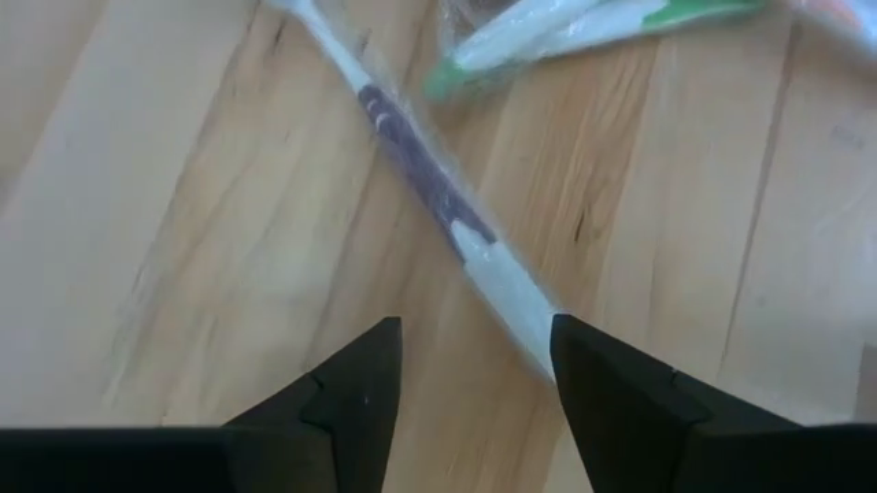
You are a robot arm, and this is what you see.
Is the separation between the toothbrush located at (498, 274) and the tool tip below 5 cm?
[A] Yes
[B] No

A

